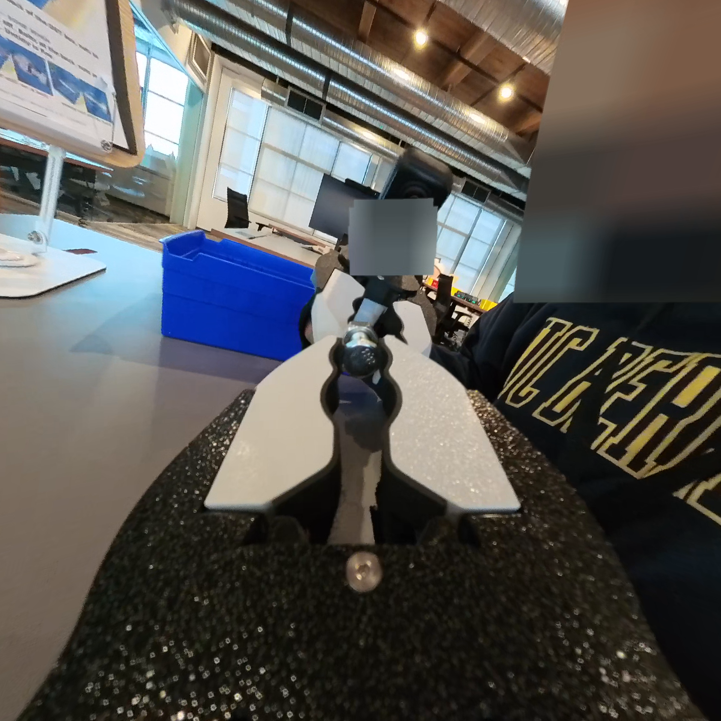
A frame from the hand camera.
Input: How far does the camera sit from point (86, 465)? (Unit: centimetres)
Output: Looks like 17.2cm.
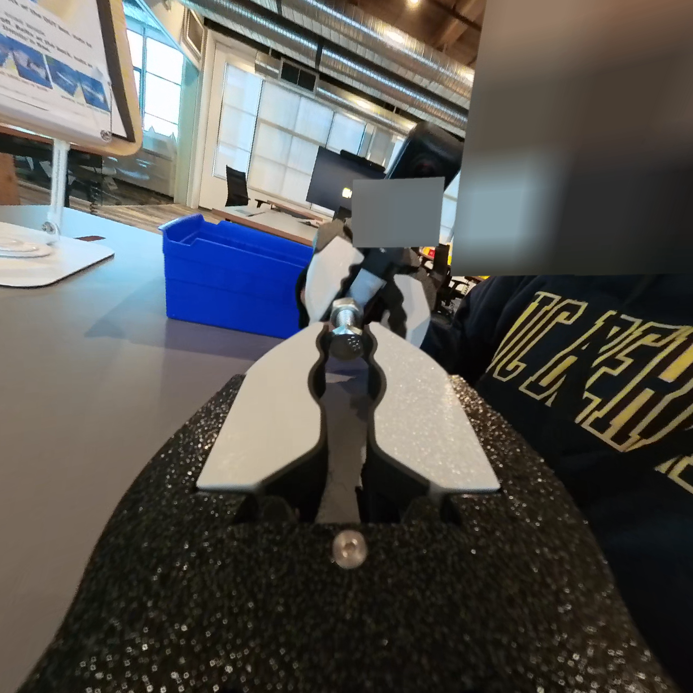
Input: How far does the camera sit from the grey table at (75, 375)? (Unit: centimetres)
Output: Looks like 22.6cm.
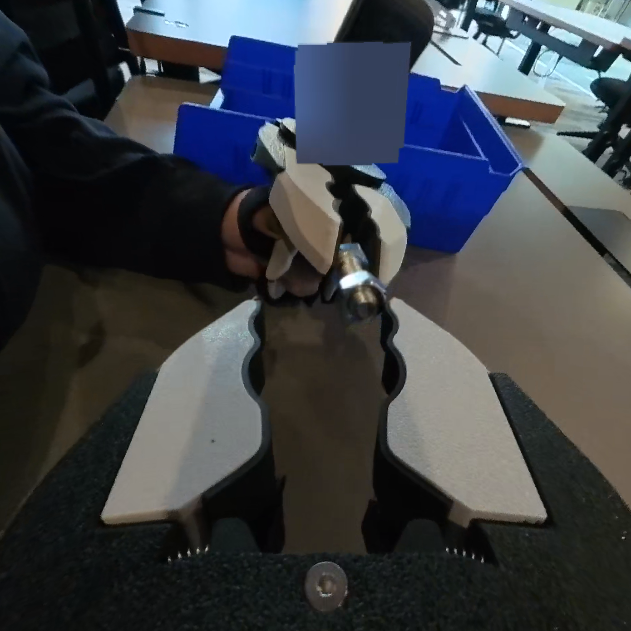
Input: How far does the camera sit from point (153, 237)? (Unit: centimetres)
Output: Looks like 27.5cm.
